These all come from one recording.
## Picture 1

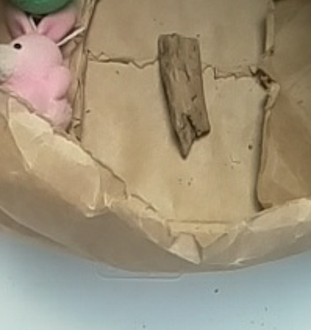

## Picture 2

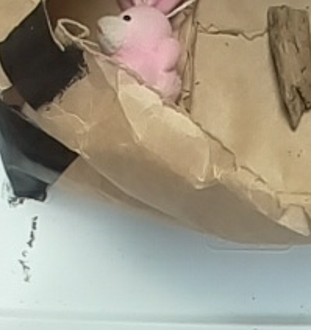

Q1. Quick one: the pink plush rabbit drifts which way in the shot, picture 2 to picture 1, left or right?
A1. left

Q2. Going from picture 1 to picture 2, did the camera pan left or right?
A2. left

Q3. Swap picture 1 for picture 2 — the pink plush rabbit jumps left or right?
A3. right

